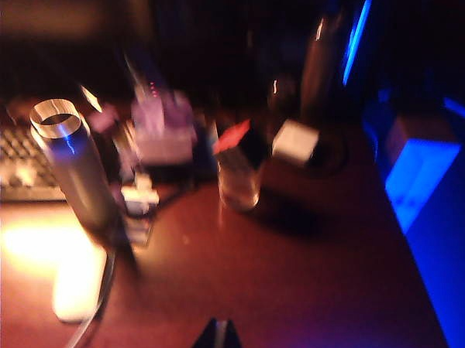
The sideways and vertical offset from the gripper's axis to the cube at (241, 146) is 15mm to the left and 128mm down.
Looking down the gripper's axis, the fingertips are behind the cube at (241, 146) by 430mm.
